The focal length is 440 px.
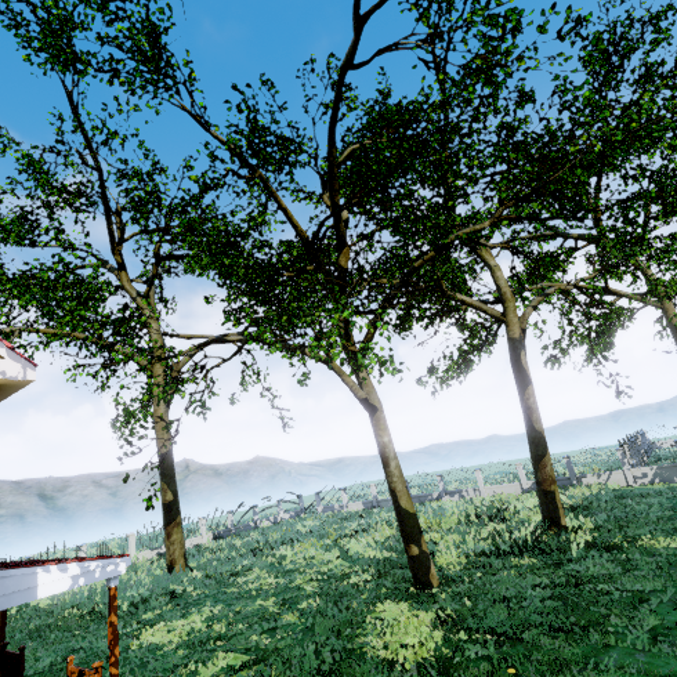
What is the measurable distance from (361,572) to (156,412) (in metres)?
14.8

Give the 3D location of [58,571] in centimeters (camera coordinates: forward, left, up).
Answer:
(783, 509, -419)

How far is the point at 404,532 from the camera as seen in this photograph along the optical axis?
15.5 meters

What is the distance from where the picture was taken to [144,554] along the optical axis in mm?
31271

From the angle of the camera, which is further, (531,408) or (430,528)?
(430,528)

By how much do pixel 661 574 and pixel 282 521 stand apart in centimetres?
3434

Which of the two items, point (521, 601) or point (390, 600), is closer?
point (521, 601)

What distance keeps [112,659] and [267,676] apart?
358cm

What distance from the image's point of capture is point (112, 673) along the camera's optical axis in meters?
8.17

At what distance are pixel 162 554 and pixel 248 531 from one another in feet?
26.5

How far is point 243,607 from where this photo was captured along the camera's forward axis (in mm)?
16300

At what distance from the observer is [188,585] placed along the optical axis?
815 inches

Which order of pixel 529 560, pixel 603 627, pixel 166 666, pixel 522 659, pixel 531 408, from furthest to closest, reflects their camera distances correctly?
pixel 531 408, pixel 529 560, pixel 166 666, pixel 603 627, pixel 522 659

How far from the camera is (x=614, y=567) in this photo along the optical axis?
1420 centimetres

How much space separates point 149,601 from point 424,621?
13468 mm

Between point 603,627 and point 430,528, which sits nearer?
point 603,627

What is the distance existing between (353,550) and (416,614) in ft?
34.2

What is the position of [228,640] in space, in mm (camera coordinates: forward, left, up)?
(13131, 3276, -8743)

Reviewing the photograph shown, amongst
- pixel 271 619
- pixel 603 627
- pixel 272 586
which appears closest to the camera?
pixel 603 627

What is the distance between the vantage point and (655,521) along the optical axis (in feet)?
62.9

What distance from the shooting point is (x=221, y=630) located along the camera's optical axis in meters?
14.1

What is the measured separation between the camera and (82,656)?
13.6 meters

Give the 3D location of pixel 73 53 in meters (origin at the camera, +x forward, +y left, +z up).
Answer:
(12.24, 7.98, 8.59)
